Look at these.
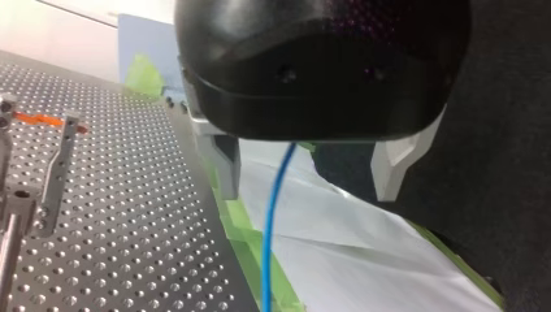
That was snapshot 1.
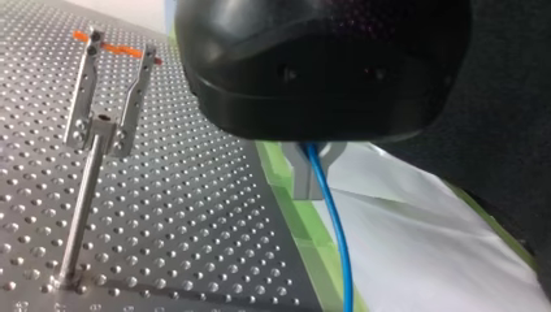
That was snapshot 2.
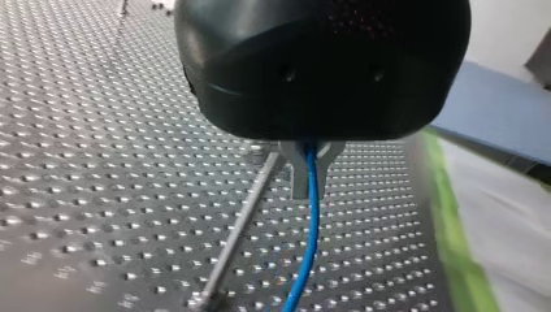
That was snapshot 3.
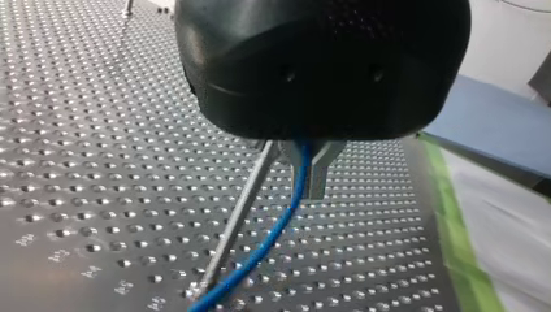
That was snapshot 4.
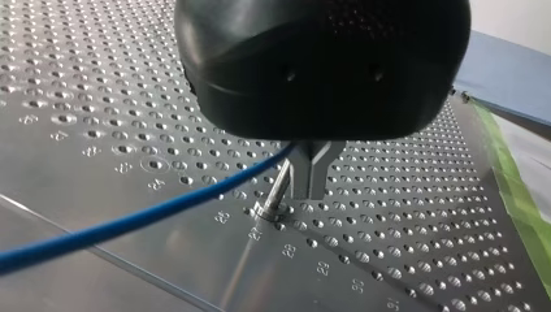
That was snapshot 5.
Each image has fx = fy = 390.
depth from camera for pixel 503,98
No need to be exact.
81 cm
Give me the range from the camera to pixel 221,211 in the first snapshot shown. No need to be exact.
49 cm
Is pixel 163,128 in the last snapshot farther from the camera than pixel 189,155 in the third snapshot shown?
No
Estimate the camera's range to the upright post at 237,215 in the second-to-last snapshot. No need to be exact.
21 cm
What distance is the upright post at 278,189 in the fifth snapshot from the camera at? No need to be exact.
22 cm
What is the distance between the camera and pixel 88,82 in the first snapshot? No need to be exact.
71 cm
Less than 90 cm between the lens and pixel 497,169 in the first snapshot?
Yes
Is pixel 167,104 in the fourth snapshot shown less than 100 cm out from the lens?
Yes
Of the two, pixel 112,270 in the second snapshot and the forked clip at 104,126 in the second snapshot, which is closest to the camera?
The forked clip at 104,126 in the second snapshot
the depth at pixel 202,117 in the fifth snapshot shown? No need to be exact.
29 cm
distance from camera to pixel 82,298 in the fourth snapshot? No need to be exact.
20 cm
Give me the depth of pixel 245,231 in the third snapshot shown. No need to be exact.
22 cm
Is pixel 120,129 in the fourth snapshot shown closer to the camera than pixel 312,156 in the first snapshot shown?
Yes
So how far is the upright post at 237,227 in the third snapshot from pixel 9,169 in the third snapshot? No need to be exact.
18 cm
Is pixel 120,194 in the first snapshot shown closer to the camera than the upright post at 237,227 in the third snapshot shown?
No
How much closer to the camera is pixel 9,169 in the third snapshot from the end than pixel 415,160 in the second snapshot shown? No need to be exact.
53 cm
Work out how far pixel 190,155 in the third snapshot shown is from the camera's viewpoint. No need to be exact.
38 cm
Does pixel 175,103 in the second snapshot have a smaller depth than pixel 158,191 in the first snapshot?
No
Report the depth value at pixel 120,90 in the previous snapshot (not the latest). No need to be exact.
43 cm
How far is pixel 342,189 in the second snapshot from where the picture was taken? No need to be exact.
54 cm
